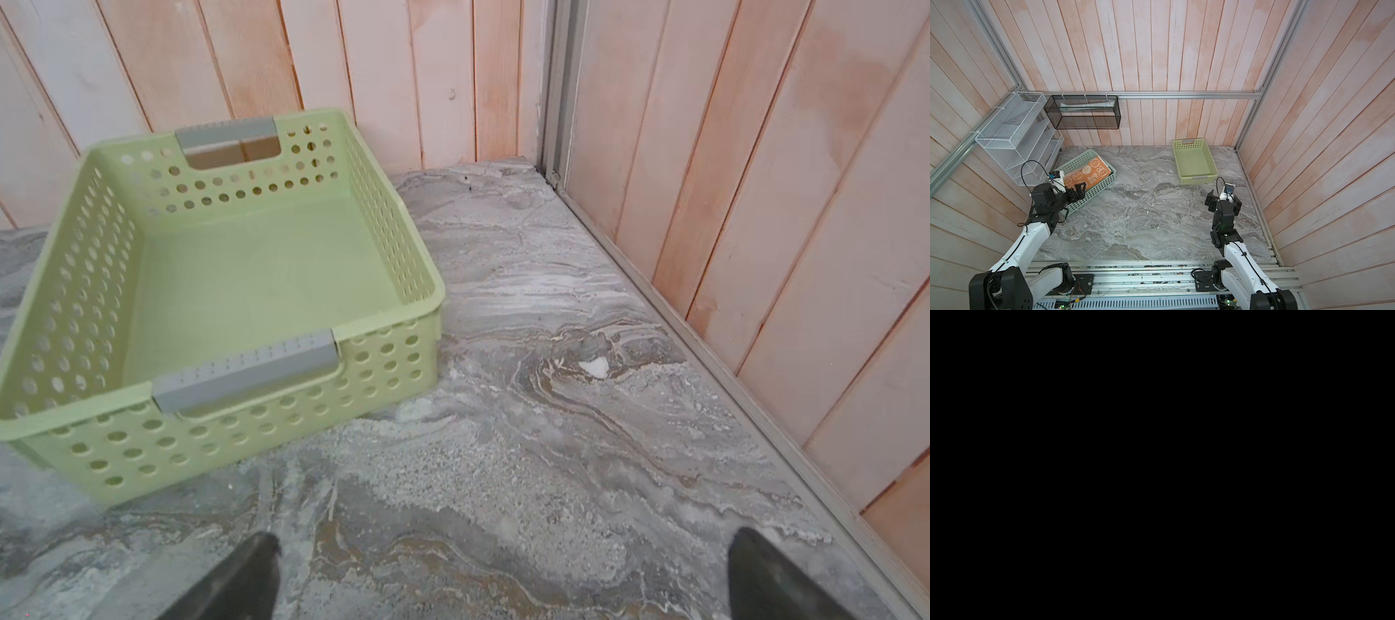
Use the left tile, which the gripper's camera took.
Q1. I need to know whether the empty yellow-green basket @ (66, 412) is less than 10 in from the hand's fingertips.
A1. Yes.

